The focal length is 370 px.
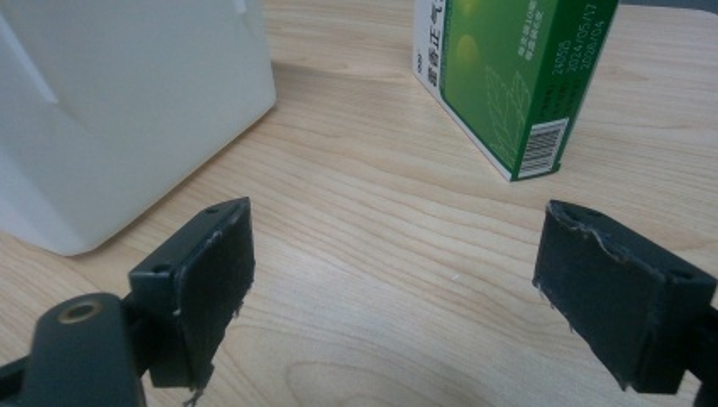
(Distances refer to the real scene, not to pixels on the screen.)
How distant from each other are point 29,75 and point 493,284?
0.179 meters

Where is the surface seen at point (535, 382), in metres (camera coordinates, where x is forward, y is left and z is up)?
(0.116, -0.056, -0.057)

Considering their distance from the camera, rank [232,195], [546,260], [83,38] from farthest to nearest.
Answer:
[232,195] → [83,38] → [546,260]

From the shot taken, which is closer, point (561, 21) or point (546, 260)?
point (546, 260)

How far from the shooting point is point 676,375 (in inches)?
2.52

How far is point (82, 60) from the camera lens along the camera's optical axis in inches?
5.23

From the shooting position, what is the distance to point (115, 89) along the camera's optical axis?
14.8 centimetres

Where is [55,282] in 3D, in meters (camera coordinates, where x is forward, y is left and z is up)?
(0.154, 0.128, -0.033)

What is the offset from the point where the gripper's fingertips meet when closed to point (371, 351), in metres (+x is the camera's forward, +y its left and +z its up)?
(0.014, 0.004, -0.044)

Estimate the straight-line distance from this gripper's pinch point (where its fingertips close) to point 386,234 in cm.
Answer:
5.4

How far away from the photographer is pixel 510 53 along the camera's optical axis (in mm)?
164

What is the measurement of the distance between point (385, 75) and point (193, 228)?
0.241 m

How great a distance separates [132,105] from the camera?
0.512 ft

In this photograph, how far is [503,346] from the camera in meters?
0.125

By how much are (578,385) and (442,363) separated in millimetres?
42

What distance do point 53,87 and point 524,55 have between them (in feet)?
0.591

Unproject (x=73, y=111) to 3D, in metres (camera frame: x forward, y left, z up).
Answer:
(0.136, 0.106, 0.034)

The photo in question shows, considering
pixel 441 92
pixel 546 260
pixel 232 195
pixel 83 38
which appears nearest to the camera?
pixel 546 260

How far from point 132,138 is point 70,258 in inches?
2.40

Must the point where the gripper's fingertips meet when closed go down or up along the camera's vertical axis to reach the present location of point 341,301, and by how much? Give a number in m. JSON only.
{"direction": "down", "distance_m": 0.031}

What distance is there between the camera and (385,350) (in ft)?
0.414

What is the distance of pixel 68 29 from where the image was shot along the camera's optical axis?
0.126 m

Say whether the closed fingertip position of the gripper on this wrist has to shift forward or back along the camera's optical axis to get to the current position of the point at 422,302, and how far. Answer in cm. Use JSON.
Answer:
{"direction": "forward", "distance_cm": 2.7}

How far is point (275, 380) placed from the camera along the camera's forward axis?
0.120 m

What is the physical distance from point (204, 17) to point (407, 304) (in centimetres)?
16.2

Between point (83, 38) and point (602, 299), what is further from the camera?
point (83, 38)

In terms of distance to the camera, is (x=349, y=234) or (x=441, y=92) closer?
(x=349, y=234)
